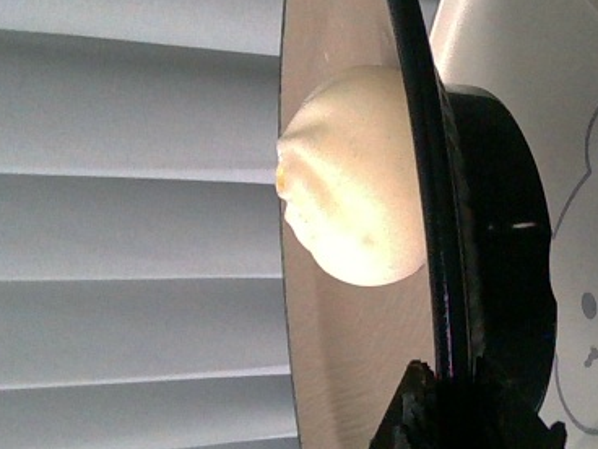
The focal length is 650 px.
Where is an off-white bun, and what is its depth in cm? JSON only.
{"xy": [346, 174], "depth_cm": 15.0}
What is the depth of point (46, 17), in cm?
37.1
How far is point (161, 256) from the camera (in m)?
0.526
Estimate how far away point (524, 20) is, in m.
0.292
